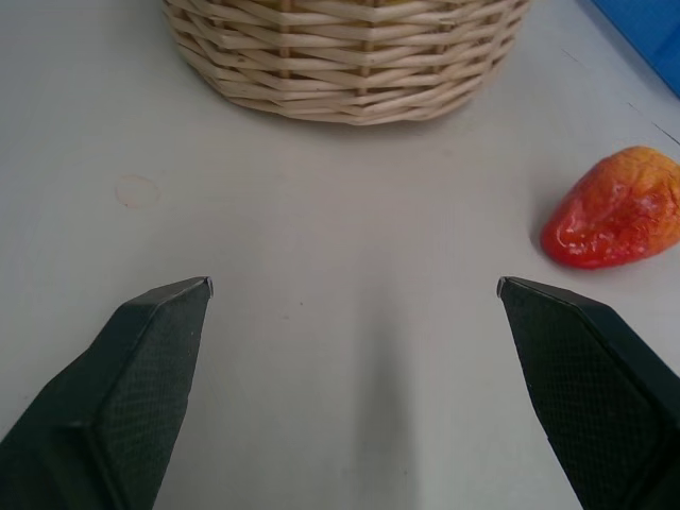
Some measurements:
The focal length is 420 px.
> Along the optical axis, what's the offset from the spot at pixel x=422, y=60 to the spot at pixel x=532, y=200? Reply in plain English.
Roughly 4.4 centimetres.
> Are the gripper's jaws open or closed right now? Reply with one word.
Open
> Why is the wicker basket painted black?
The wicker basket isn't black; it's a light tan colour.
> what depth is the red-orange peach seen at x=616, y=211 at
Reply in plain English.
It's 18.2 centimetres away.
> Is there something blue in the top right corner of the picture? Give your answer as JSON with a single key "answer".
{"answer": "yes"}
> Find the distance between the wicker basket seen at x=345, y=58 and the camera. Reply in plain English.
The depth is 16.9 centimetres.
